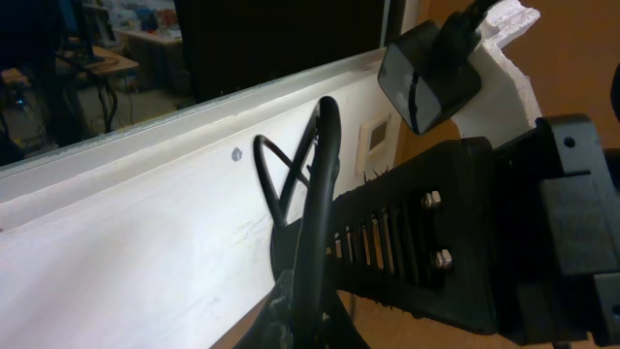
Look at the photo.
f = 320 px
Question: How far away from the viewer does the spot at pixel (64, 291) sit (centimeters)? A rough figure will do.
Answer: 30 centimeters.

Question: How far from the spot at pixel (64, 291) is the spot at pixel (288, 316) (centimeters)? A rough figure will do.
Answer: 34 centimeters.

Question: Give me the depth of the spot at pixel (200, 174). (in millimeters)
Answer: 383 millimeters.

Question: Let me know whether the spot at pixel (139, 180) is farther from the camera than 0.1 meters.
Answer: Yes.

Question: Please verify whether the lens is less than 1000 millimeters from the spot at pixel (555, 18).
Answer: Yes.

